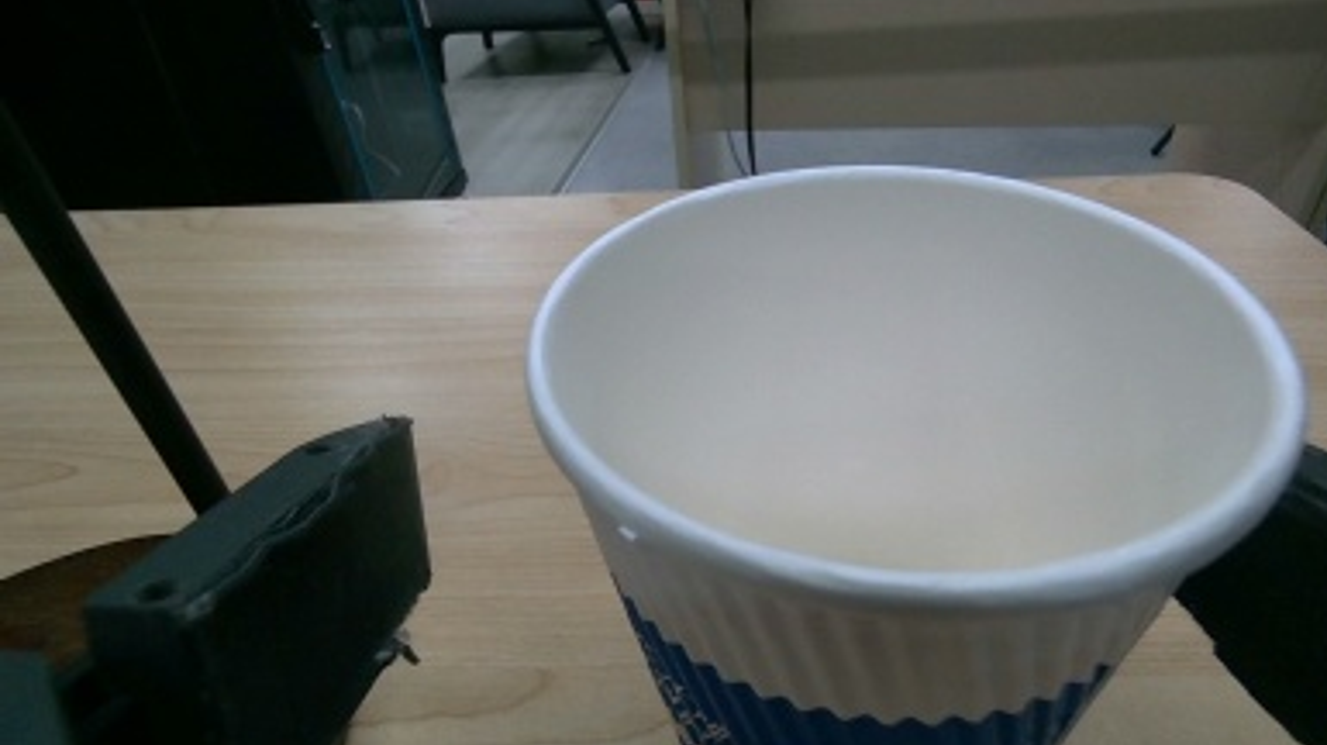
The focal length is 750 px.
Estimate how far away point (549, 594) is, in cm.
16.7
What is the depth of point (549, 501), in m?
0.190
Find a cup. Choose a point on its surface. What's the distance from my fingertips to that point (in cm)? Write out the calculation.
Where the fingertips would meet: at (787, 443), depth: about 11.2 cm
Cup: at (915, 505), depth: about 12.3 cm
Ahead = object depth - fingertip depth = 12.3 - 11.2 = 1.1 cm
Right of the fingertips: about 2.2 cm
Down from the fingertips: about 1.1 cm
Distance = sqrt(ahead^2 + right^2 + down^2) = sqrt(1.1^2 + 2.2^2 + 1.1^2) = 2.7 cm
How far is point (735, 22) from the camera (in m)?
1.258
